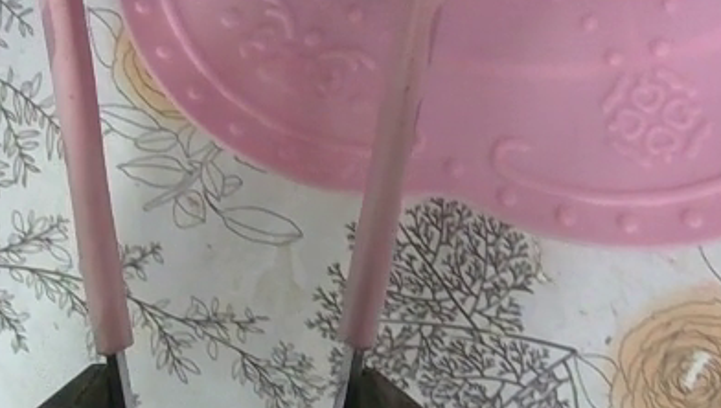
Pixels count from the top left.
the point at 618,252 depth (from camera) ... 19.8 cm.
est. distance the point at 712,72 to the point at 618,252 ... 4.4 cm.
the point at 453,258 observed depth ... 19.8 cm.
